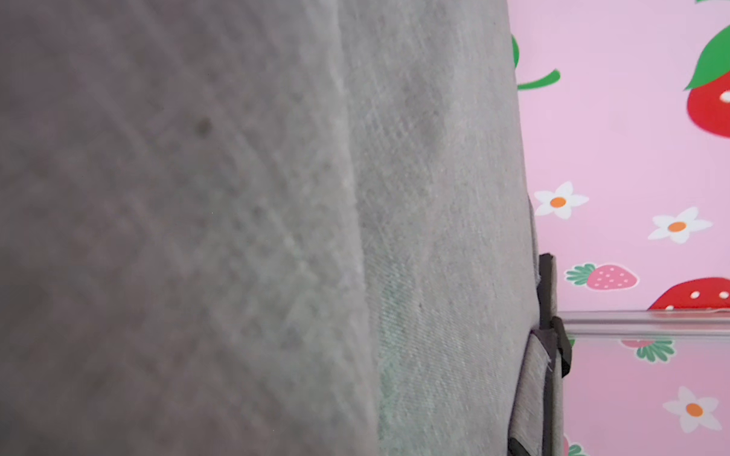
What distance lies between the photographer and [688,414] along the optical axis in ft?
1.939

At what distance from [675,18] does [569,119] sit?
0.378 ft

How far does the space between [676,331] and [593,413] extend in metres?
0.177

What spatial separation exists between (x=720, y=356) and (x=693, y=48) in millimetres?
466

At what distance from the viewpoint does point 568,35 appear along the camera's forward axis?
0.405m

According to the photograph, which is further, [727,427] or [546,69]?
[727,427]

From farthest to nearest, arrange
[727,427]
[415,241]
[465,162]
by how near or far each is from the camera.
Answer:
[727,427] → [465,162] → [415,241]

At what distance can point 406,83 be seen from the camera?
0.125 meters

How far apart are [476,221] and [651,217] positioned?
476 mm

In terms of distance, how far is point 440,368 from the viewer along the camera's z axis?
13.6 centimetres

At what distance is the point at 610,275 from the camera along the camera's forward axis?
0.635m

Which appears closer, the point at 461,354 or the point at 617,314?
the point at 461,354

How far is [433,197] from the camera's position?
0.139m

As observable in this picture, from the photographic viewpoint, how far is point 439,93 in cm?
15.2

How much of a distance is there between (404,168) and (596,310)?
0.714 metres

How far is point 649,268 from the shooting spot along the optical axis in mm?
608

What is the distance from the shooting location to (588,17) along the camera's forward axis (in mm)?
391

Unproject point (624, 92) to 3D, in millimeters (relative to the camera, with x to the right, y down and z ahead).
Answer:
(263, -128, 435)

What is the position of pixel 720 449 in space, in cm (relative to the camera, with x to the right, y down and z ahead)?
(47.8, 28.1, 55.3)

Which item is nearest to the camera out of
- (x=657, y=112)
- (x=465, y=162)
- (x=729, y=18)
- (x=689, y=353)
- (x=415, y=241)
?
(x=415, y=241)

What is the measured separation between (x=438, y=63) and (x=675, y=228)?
21.56 inches

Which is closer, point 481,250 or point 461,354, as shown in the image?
point 461,354

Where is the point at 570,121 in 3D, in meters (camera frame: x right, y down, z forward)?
(0.226, -0.109, 0.469)
